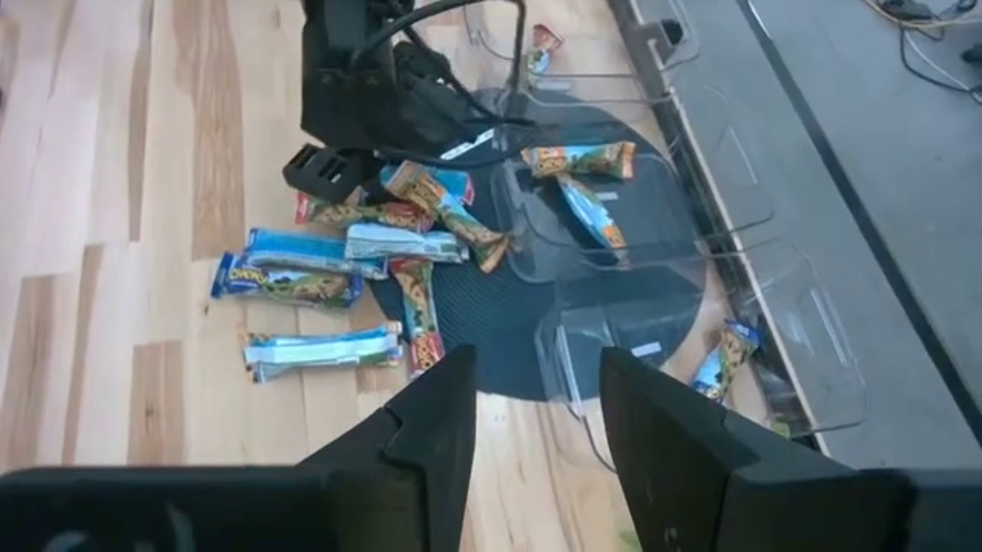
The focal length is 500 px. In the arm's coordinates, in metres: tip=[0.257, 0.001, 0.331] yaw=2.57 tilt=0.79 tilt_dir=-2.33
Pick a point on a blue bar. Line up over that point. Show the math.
Blue bar: pixel (591, 212)
Where the gripper would land: (426, 462)
Offset right in the image ≈ 0.156 m
Offset up in the image ≈ 0.247 m
Image right, in the arm's axes = (cos(yaw), sin(yaw)) = (cos(2.57), sin(2.57)) = (-0.841, 0.541)
Image up, in the arm's axes = (-sin(yaw), cos(yaw)) = (-0.541, -0.841)
Move = offset right × image right + offset up × image up = 0.156 × (-0.841, 0.541) + 0.247 × (-0.541, -0.841) = (-0.265, -0.123) m
Target = tip + move = (0.257, 0.001) + (-0.265, -0.123) = (-0.008, -0.122) m
Length of the move = √((-0.265)² + (-0.123)²) = 0.292 m
Already lined up (within 0.02 m)? 0.292 ≥ 0.02, so no
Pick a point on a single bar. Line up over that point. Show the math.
Single bar: pixel (724, 361)
Where the gripper would land: (426, 462)
Offset right in the image ≈ 0.286 m
Offset up in the image ≈ 0.096 m
Image right, in the arm's axes = (cos(yaw), sin(yaw)) = (cos(2.57), sin(2.57)) = (-0.841, 0.541)
Image up, in the arm's axes = (-sin(yaw), cos(yaw)) = (-0.541, -0.841)
Move = offset right × image right + offset up × image up = 0.286 × (-0.841, 0.541) + 0.096 × (-0.541, -0.841) = (-0.292, 0.074) m
Target = tip + move = (0.257, 0.001) + (-0.292, 0.074) = (-0.035, 0.075) m
Length of the move = √((-0.292)² + 0.074²) = 0.301 m
Already lined up (within 0.02 m)? 0.301 ≥ 0.02, so no
